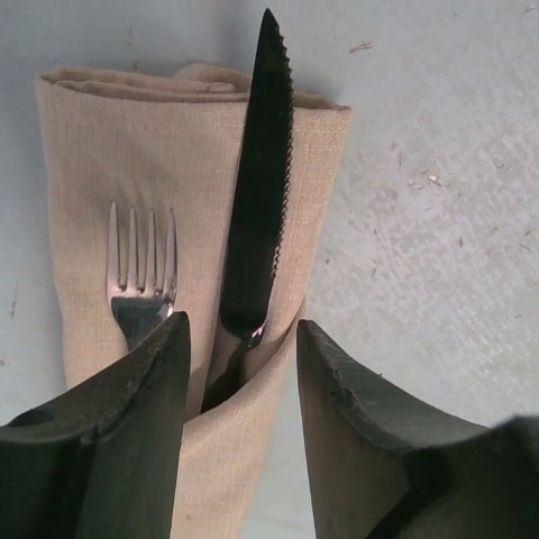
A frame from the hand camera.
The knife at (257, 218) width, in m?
Somewhere near 0.018 m.
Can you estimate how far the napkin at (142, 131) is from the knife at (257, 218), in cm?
Approximately 4.7 cm.
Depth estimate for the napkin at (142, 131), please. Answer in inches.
5.7 in or so.
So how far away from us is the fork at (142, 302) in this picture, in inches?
Close to 7.2 in.
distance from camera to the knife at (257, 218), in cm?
Its depth is about 16.5 cm.
